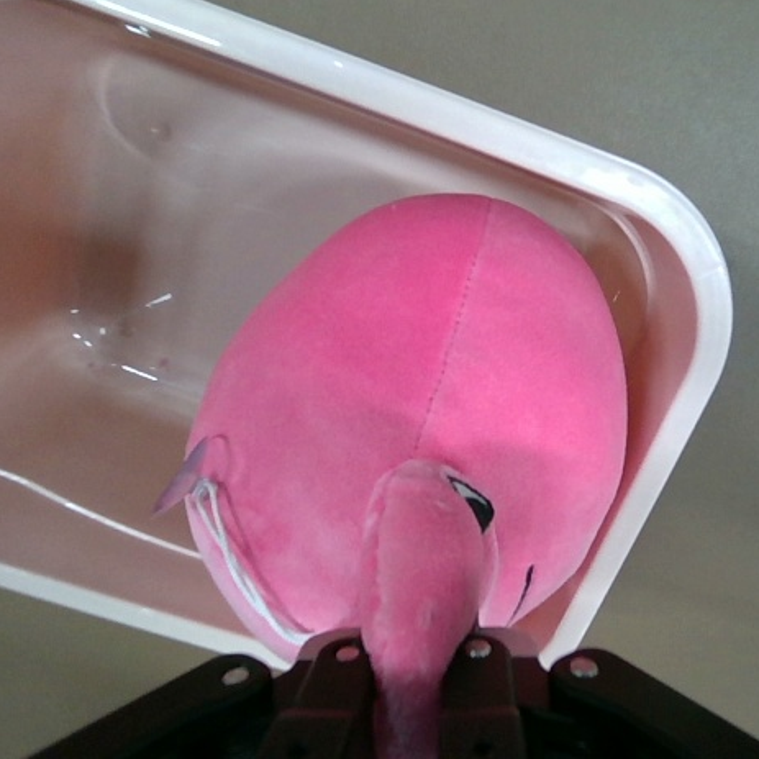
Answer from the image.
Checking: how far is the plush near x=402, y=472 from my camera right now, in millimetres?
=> 152 mm.
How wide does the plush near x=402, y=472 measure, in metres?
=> 0.122 m.
